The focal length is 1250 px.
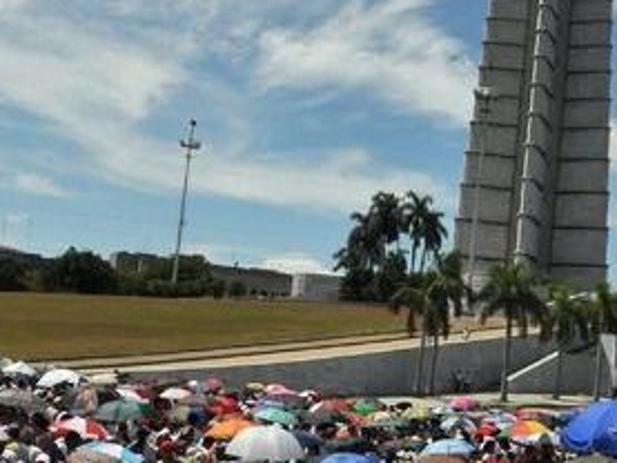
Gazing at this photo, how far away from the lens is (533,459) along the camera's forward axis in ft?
69.5

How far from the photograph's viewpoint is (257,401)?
103ft

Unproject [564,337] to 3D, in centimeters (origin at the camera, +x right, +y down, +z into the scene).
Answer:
(1308, 541, 6273)

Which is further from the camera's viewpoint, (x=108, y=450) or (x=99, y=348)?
(x=99, y=348)

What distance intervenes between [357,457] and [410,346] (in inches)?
1975

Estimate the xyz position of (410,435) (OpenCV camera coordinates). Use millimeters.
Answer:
(2338, 4661, 28186)

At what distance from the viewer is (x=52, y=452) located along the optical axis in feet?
51.0

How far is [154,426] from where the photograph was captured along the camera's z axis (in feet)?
74.5

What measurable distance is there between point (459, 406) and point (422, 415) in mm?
8854

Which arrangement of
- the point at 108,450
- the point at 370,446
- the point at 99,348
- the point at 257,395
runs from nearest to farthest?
the point at 108,450 → the point at 370,446 → the point at 257,395 → the point at 99,348

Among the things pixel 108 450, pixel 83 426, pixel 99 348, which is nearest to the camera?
pixel 108 450

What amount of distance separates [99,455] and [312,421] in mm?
13440

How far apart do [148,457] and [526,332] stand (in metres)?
51.1

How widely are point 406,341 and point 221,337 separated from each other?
11.9m

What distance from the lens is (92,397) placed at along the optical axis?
27667mm

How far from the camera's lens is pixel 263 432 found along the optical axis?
51.2ft

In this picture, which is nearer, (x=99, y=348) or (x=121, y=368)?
(x=121, y=368)

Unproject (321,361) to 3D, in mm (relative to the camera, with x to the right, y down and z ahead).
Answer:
(633, 6087, 57931)

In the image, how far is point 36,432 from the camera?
18846mm

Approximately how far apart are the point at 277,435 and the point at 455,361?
169 feet

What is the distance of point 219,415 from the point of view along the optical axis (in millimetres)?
25070

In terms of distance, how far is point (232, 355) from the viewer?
59769 mm
